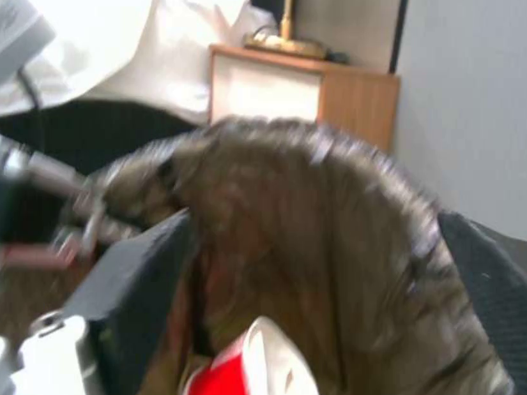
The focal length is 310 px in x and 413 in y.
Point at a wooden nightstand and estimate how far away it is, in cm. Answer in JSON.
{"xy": [255, 83], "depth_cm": 76.9}
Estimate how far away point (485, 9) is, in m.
0.69
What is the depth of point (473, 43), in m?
0.72
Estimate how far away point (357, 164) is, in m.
0.20
